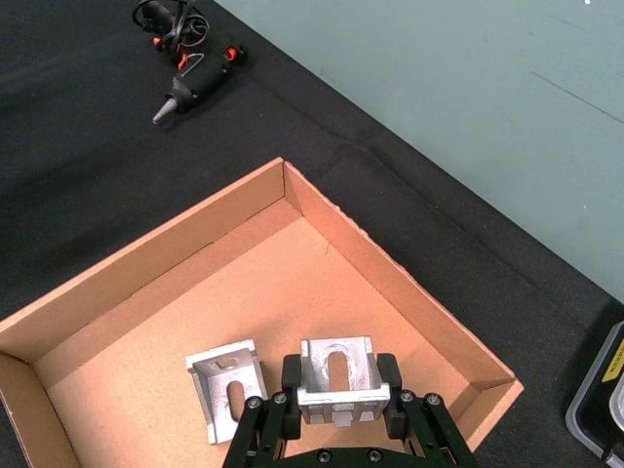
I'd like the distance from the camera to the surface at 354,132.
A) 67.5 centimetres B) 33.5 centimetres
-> B
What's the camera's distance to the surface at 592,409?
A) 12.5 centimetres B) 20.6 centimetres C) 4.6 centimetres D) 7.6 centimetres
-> B
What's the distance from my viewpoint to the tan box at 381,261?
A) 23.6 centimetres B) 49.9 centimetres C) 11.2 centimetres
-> A
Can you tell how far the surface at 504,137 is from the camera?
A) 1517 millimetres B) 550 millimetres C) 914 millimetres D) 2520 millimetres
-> B
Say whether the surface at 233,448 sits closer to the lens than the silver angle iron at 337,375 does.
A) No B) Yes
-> B
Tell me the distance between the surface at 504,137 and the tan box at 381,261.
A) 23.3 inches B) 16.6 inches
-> B
